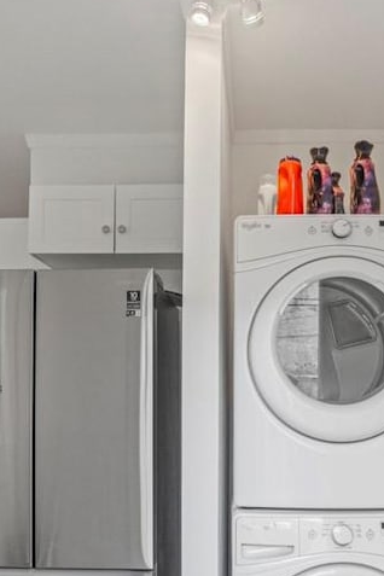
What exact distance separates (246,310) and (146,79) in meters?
1.20

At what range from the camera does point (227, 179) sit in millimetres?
2655

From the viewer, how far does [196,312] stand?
1858 mm

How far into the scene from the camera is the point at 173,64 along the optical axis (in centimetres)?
248

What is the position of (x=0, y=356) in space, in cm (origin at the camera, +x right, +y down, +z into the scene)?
(-61, 23, 202)

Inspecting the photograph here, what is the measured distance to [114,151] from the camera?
319cm

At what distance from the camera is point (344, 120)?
291 cm

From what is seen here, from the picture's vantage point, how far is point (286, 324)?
1.87m

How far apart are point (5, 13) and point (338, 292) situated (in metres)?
1.42

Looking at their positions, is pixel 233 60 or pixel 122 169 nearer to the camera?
pixel 233 60

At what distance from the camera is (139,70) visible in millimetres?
2543

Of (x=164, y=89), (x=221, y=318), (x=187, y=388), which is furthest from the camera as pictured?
(x=164, y=89)

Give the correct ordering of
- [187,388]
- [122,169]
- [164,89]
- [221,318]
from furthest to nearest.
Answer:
[122,169] → [164,89] → [221,318] → [187,388]

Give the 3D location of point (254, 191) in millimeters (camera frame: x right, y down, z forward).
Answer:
(297, -439, 3009)

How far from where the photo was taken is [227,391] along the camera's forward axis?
2.68 metres

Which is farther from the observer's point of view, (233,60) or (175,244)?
(175,244)

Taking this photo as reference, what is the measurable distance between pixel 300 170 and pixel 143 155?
1.22 meters

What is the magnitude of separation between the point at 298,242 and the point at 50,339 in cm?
85

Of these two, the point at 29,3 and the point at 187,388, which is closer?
the point at 187,388

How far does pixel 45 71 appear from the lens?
102 inches

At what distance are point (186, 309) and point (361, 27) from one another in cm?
116

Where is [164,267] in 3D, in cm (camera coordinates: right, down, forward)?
(-13, -9, 319)

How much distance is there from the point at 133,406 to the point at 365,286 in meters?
0.81
